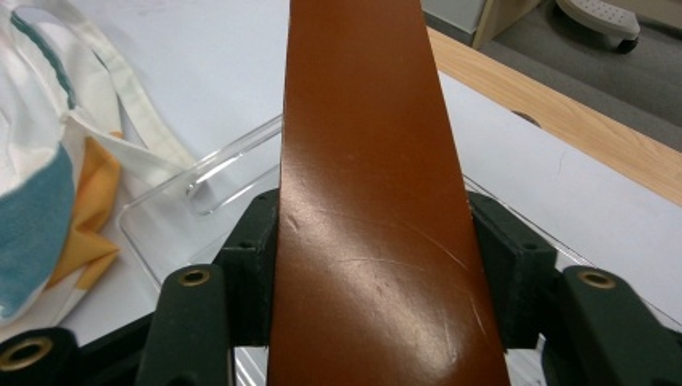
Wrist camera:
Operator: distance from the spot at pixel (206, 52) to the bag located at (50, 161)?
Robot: 24.3 cm
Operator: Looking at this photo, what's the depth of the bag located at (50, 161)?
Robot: 18.6 cm
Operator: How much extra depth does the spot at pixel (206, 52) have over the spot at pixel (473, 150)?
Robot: 8.2 cm
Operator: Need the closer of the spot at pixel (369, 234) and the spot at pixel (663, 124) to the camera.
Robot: the spot at pixel (369, 234)
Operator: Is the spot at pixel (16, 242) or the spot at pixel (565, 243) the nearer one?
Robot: the spot at pixel (16, 242)
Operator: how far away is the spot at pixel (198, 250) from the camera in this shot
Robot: 24.5 cm
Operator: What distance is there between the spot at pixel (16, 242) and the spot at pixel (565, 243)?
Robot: 33.3 cm
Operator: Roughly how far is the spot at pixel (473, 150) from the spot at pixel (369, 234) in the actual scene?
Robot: 25.1 cm
